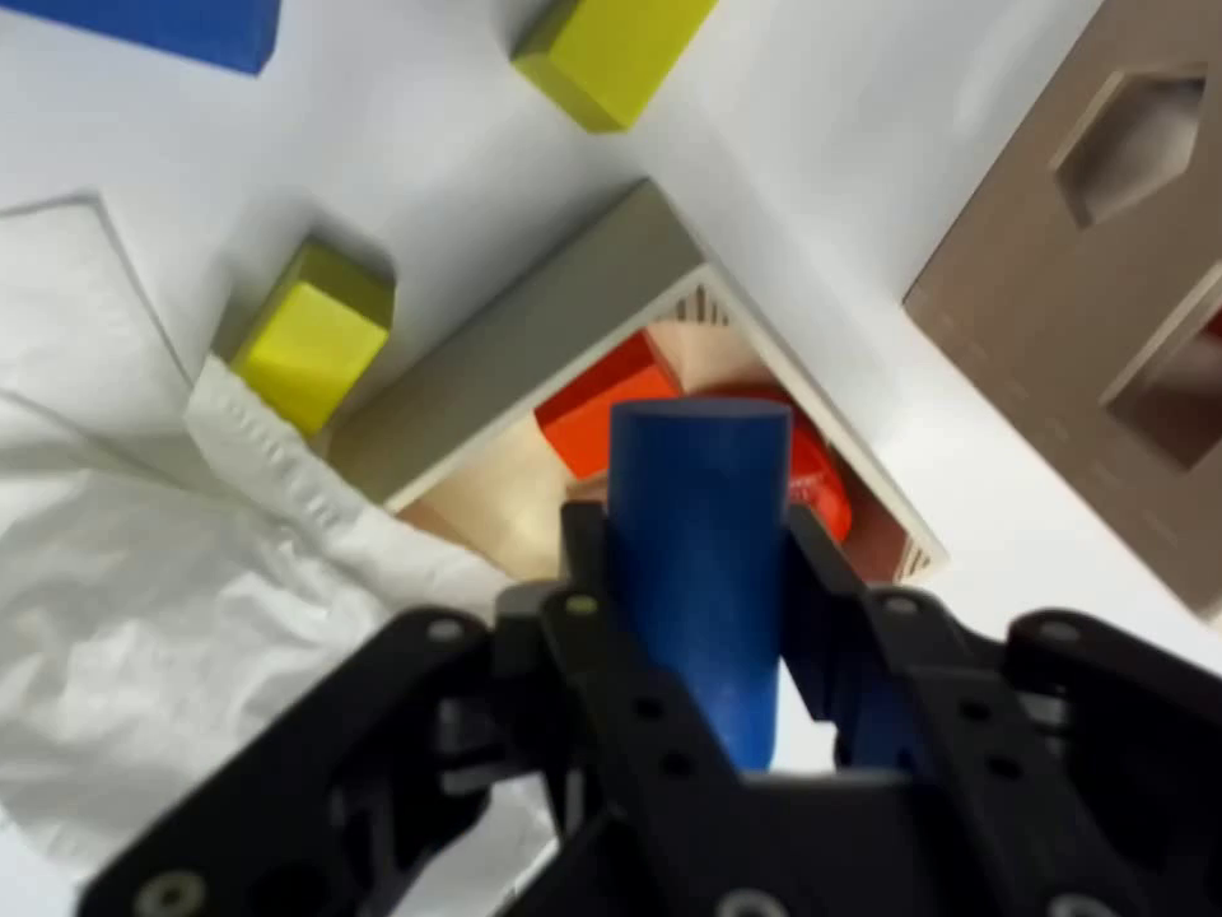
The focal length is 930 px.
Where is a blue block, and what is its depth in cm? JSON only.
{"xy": [699, 599], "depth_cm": 14.2}
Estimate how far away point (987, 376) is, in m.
0.272
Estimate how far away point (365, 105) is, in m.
0.264
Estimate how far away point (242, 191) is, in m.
0.276
